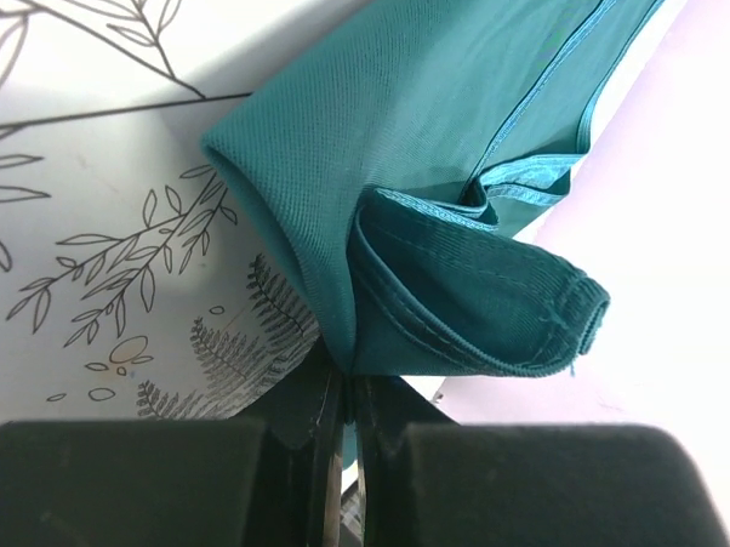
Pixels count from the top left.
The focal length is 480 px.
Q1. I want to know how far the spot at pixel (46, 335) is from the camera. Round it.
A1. Approximately 7cm.

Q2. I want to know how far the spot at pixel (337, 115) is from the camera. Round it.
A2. Approximately 9cm.

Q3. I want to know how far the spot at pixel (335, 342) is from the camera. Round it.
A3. Approximately 11cm.

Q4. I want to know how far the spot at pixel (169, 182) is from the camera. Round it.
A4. Approximately 8cm.

